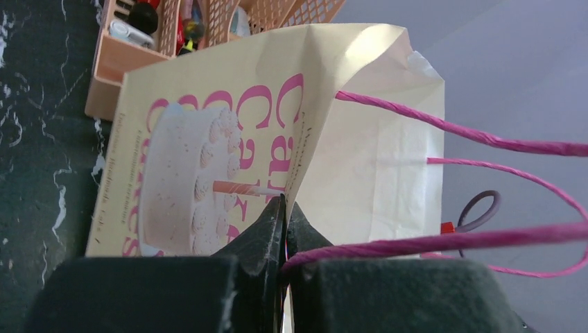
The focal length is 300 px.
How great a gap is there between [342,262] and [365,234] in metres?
0.219

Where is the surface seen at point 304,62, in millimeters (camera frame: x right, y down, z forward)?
(8, -54, 151)

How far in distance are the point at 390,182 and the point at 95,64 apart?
0.331 meters

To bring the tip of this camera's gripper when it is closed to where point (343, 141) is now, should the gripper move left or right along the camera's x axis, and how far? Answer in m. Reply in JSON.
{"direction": "right", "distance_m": 0.045}

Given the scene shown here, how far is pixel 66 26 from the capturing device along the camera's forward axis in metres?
0.404

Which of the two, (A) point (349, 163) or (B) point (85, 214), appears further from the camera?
(B) point (85, 214)

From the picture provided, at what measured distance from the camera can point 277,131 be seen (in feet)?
0.498

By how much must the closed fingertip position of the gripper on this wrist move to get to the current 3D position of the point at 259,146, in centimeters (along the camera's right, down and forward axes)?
(-1.3, -3.1, 0.6)

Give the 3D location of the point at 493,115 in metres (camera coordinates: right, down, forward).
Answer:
(0.493, -0.130, 0.714)

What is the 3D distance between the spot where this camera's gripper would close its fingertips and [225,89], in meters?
0.077

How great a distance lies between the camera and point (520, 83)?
0.678 meters

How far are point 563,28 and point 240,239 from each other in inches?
34.09

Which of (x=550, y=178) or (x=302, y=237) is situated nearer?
(x=302, y=237)

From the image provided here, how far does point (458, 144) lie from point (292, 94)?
755 millimetres

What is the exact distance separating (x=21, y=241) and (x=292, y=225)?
1.136 ft

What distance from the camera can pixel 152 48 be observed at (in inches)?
17.59

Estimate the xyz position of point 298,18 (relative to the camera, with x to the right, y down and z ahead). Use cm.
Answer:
(2.0, -30.7, 60.6)

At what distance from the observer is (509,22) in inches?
27.77

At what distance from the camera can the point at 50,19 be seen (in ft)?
1.292

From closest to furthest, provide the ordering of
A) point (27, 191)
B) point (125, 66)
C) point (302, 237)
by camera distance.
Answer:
point (302, 237), point (27, 191), point (125, 66)

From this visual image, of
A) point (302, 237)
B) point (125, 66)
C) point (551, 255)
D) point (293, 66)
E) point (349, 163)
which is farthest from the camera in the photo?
point (551, 255)

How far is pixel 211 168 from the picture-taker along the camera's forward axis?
6.41 inches

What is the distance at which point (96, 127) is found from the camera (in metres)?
0.388

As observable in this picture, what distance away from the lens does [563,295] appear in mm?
590

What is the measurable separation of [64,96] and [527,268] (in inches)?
35.18

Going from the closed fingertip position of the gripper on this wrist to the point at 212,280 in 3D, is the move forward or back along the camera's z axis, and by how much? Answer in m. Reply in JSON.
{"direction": "back", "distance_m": 0.116}
